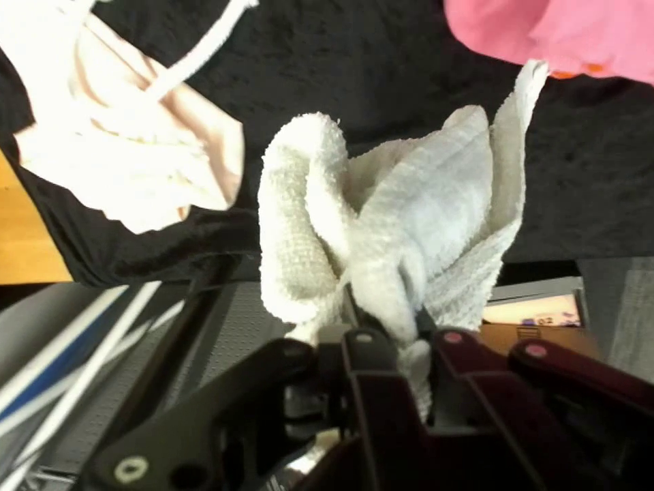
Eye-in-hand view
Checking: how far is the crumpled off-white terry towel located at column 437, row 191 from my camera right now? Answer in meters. I'd estimate 0.163 meters.
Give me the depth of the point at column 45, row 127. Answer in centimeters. It's about 49.5 centimeters away.
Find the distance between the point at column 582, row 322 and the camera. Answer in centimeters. It's roughly 97.7 centimeters from the lens.
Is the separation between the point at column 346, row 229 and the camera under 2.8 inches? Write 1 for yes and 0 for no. 0
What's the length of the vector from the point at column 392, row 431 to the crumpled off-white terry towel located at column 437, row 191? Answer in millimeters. 93 millimeters or so.
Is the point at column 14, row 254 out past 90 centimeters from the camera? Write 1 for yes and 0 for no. 0
